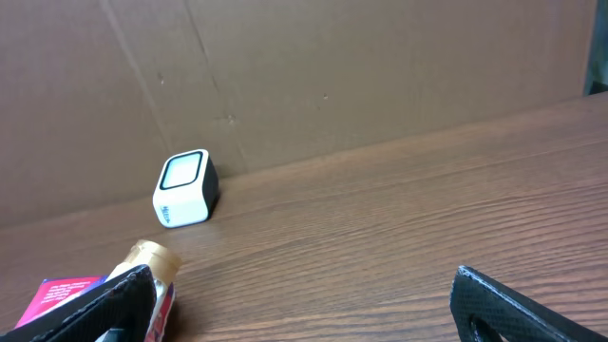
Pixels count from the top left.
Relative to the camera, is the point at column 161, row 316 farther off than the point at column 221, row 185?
nope
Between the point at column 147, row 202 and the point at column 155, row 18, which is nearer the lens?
point at column 155, row 18
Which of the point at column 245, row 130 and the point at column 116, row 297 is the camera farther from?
point at column 245, row 130
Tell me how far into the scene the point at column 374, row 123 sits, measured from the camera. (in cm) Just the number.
61.6
